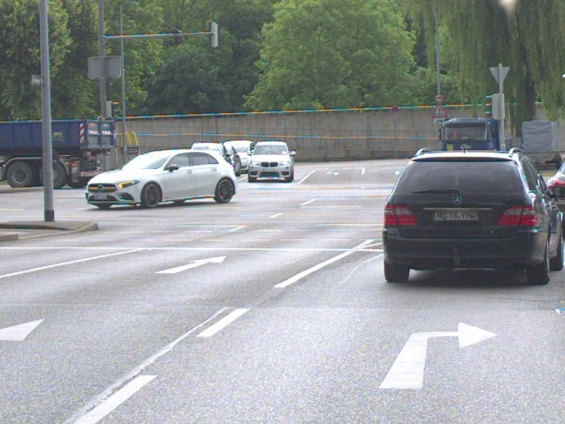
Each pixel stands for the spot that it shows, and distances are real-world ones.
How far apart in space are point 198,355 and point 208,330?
208 centimetres

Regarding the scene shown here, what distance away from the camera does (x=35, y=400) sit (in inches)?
472

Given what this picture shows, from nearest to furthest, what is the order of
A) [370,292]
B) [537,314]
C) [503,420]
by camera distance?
[503,420] → [537,314] → [370,292]

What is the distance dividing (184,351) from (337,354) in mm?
1118

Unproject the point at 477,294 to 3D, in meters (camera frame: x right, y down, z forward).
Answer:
(1.97, 0.83, 20.82)

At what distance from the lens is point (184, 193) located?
5154cm

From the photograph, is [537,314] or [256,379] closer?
[256,379]

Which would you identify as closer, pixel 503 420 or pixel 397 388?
pixel 503 420

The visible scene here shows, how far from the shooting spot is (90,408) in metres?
11.6

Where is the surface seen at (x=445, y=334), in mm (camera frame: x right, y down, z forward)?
(1266, 947, 16005)

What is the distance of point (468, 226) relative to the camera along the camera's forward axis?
2153 cm

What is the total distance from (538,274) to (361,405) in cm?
1291

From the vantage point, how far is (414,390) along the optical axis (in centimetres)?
1231

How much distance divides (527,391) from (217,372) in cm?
215

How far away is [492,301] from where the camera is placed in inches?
791

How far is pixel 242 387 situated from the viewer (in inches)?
498

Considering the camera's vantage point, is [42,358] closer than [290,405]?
No

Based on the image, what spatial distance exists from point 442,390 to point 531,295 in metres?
8.68

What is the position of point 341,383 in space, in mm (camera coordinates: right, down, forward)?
(367, 1057, 12814)

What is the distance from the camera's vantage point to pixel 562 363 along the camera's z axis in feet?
45.9

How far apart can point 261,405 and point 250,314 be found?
6264 mm

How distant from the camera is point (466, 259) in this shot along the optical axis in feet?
70.5

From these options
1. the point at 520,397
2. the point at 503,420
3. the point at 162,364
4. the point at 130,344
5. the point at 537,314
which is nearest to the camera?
the point at 503,420
